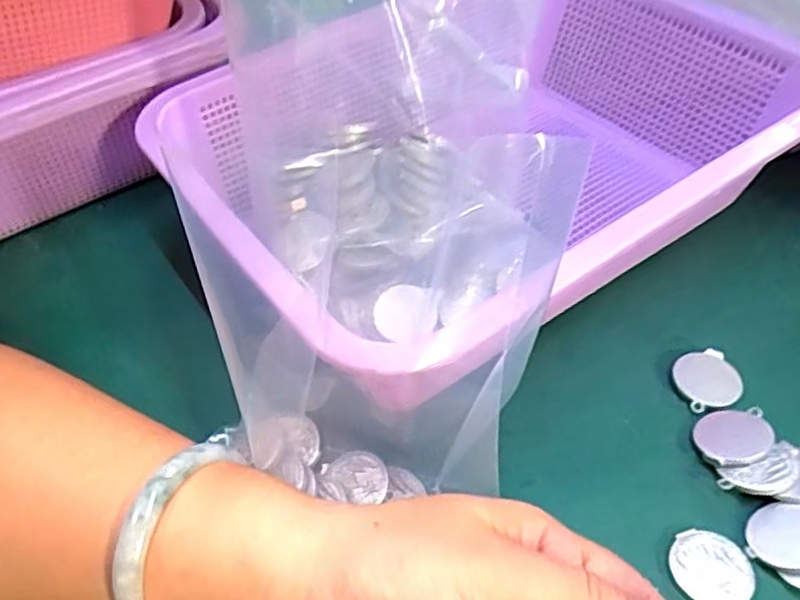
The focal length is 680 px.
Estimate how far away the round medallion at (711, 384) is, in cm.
31.6
